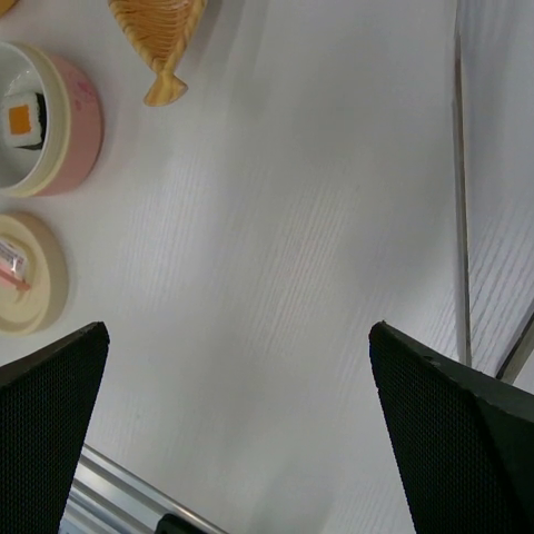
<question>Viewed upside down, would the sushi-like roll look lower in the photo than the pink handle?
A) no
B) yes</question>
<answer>B</answer>
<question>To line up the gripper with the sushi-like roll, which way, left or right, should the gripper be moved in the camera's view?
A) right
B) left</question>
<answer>B</answer>
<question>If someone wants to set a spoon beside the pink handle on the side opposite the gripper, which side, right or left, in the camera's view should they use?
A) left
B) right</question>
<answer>A</answer>
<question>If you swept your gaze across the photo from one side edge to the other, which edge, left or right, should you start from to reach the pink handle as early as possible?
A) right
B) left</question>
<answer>B</answer>
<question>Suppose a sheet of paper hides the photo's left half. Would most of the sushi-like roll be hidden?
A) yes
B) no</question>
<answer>A</answer>
